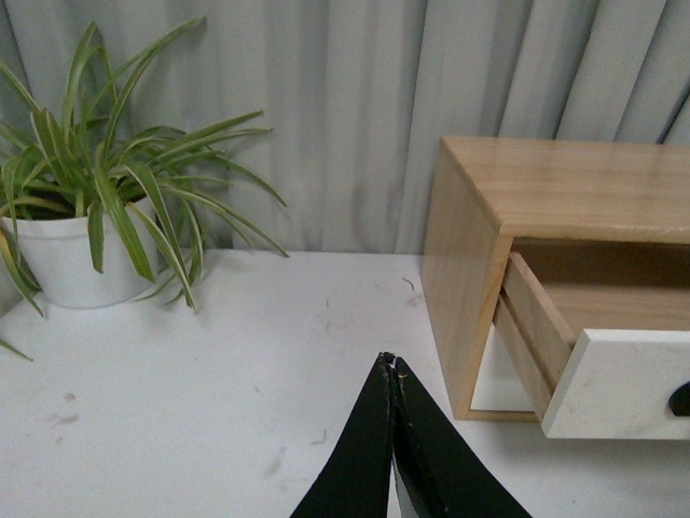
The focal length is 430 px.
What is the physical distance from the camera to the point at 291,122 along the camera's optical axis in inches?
23.29

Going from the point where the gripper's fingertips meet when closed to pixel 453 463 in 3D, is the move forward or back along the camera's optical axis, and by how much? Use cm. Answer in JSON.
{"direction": "back", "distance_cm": 3.5}

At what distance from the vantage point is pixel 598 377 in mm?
229

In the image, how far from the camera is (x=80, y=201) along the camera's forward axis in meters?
0.490

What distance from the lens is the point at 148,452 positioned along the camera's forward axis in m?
0.379

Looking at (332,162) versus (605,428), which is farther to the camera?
(332,162)

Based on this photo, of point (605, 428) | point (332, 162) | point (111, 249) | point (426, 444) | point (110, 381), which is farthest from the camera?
point (332, 162)

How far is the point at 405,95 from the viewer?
561 millimetres

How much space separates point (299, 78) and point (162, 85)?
181mm

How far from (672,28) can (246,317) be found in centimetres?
61.3

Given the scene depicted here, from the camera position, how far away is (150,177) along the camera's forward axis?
45.5cm

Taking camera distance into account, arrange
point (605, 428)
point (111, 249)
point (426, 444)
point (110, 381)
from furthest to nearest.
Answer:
1. point (111, 249)
2. point (110, 381)
3. point (605, 428)
4. point (426, 444)

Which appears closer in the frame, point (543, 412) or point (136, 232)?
point (543, 412)

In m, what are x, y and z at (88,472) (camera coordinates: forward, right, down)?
(0.360, -0.216, 0.175)

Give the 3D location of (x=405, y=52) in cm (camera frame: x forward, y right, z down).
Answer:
(53.4, 7.6, -26.5)

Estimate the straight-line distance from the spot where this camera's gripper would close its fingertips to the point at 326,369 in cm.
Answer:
38.9

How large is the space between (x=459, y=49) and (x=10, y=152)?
22.04 inches

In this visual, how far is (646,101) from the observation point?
21.46 inches

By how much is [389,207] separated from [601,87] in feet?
1.015

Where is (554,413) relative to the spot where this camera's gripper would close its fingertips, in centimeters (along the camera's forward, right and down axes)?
(14.7, 11.3, 6.5)

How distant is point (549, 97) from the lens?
0.558m

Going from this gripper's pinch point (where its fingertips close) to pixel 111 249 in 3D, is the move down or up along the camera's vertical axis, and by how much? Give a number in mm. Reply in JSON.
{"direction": "up", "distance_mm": 40}

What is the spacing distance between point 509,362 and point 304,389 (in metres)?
0.206

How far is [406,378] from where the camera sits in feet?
0.290

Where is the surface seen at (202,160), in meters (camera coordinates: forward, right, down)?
(0.610, -0.203, -0.149)

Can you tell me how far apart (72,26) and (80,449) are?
19.14 inches

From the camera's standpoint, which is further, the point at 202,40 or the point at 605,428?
the point at 202,40
